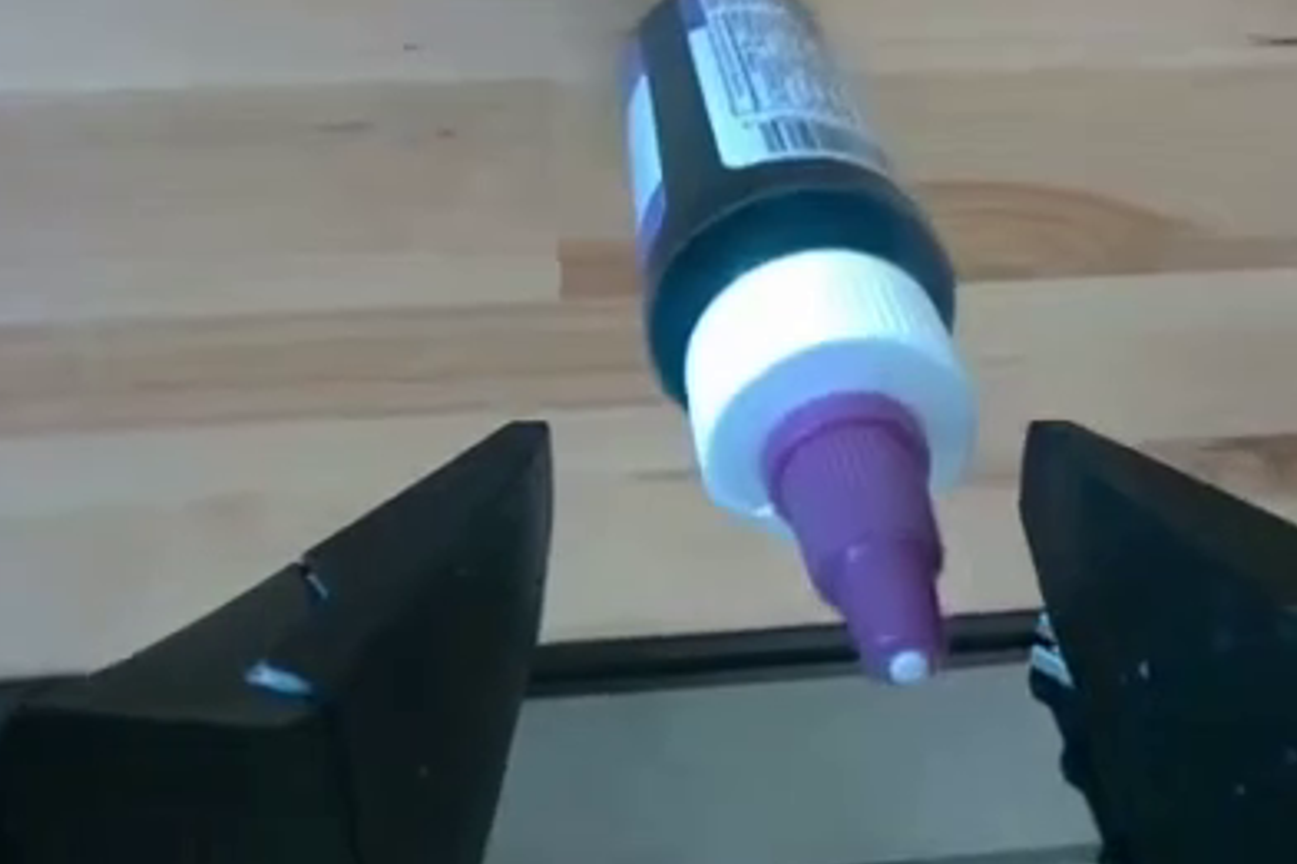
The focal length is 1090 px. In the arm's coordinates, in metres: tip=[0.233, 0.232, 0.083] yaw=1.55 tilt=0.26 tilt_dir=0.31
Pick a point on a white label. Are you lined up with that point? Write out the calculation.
White label: pixel (785, 117)
Going straight down, the gripper lands at: (729, 107)
Error right in the image ≈ 0.000 m
Error up in the image ≈ 0.025 m
Image right, in the arm's axes = (cos(yaw), sin(yaw)) = (cos(1.55), sin(1.55)) = (0.021, 1.000)
Image up, in the arm's axes = (-sin(yaw), cos(yaw)) = (-1.000, 0.021)
Move = error right × image right + error up × image up = 0.000 × (0.021, 1.000) + 0.025 × (-1.000, 0.021) = (-0.025, 0.001) m
Target = tip + move = (0.233, 0.232) + (-0.025, 0.001) = (0.208, 0.233) m
Length of the move = √((-0.025)² + 0.001²) = 0.025 m
Lined up (within 0.02 m)? 0.025 ≥ 0.02, so no
